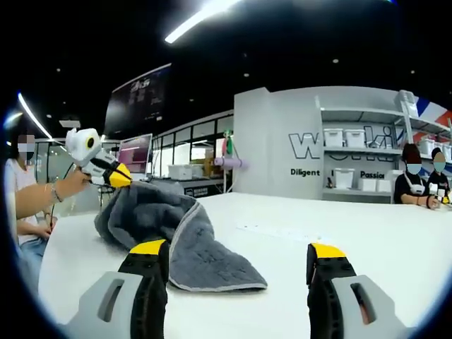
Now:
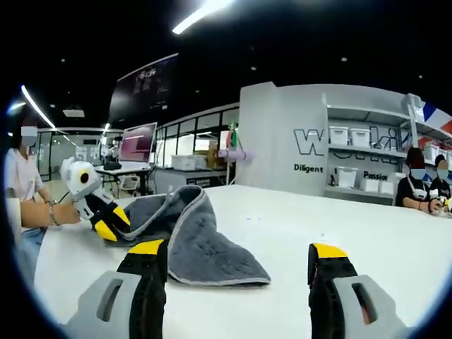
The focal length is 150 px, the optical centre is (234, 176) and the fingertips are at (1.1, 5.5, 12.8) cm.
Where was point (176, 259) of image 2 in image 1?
[176, 266]
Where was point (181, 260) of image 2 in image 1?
[181, 268]
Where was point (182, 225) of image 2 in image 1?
[181, 234]
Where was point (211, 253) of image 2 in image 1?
[209, 260]
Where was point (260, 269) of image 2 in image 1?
[256, 275]
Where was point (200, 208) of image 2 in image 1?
[197, 217]
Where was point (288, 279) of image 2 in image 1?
[284, 283]
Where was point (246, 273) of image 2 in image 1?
[243, 279]
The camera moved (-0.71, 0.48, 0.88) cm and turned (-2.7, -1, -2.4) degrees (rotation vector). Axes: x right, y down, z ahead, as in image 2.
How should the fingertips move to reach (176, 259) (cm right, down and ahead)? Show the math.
Same point in image 1: (176, 266)
Lens distortion: too large to triangulate
Depth by eye ≈ 20.3 cm
Right of the camera ≈ -9.4 cm
Down from the camera ≈ 13.4 cm
From the fingertips = (right, down, depth) - fingertips = (-9.4, 13.4, 20.3) - (1.1, 5.5, 12.8) = (-10.5, 7.9, 7.5) cm
Between the fingers? no
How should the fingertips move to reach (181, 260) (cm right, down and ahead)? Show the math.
Same point in image 1: (181, 268)
Lens distortion: too large to triangulate
Depth by eye ≈ 20.3 cm
Right of the camera ≈ -8.5 cm
Down from the camera ≈ 13.6 cm
From the fingertips = (right, down, depth) - fingertips = (-8.5, 13.6, 20.3) - (1.1, 5.5, 12.8) = (-9.6, 8.1, 7.5) cm
Between the fingers? no
